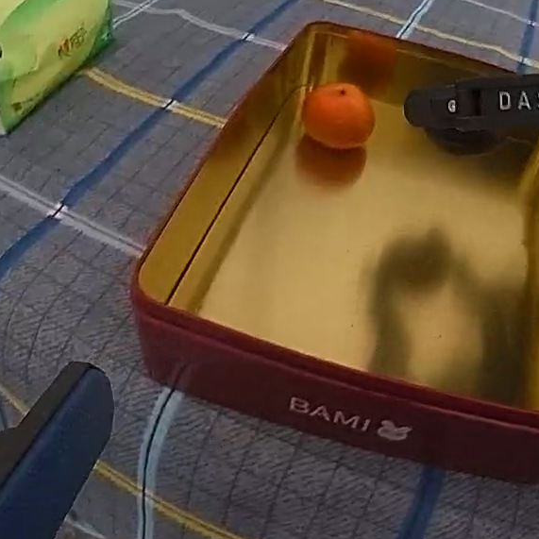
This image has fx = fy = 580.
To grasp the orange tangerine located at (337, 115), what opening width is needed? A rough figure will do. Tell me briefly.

About 4 cm, judging by the image.

